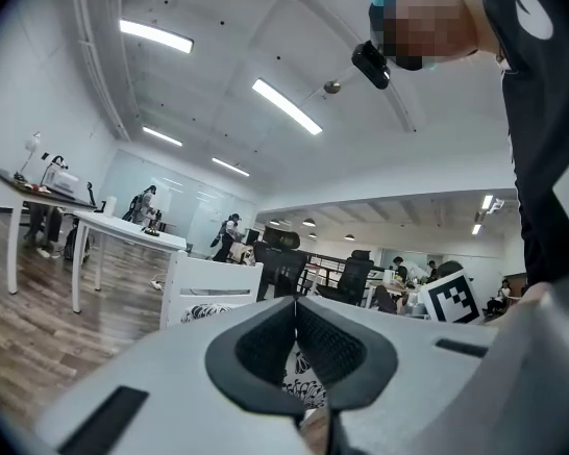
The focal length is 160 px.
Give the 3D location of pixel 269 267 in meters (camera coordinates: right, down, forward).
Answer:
(-0.141, 0.364, 1.422)

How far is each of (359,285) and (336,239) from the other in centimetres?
457.7

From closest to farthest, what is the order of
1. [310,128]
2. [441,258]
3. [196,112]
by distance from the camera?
[310,128]
[196,112]
[441,258]

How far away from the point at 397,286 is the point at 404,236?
4.584 meters

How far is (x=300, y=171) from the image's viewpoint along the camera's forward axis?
4.761m

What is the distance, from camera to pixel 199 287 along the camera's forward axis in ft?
1.617

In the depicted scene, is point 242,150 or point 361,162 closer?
point 361,162

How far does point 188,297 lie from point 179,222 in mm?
5448

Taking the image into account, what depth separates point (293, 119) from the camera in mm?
3105

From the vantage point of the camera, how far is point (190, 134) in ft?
14.284

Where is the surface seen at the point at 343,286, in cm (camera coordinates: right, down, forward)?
(95.0, 98.1, 237.5)

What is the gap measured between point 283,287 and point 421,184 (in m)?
2.506

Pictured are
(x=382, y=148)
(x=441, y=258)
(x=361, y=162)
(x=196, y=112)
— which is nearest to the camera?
(x=382, y=148)

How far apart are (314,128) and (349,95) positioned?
993 millimetres

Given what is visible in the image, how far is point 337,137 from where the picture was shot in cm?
326.8

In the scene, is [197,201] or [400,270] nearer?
[400,270]

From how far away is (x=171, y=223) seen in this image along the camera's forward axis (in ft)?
15.317

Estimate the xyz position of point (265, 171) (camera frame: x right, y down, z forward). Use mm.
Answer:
(-791, -2253, 6071)

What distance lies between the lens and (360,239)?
6.216 meters

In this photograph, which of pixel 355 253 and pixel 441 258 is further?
pixel 441 258

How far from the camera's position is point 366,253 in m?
2.277

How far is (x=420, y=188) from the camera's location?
74.53 inches

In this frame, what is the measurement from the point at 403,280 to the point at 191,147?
7.017 meters
